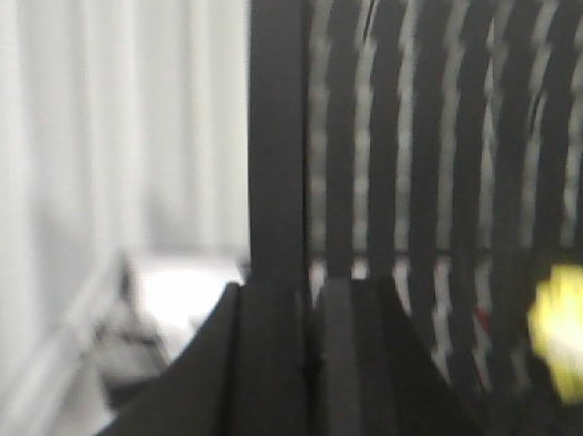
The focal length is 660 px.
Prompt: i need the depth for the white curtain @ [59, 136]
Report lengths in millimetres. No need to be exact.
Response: 940 mm or so.

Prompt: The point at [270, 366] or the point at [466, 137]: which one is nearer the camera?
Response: The closer one is the point at [270, 366].

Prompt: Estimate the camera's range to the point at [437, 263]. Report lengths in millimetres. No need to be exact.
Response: It's roughly 250 mm from the lens.

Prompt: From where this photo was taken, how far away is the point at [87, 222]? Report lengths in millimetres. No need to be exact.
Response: 975 mm, roughly.

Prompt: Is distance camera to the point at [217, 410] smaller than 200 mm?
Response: yes

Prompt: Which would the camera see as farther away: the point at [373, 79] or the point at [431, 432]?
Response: The point at [373, 79].

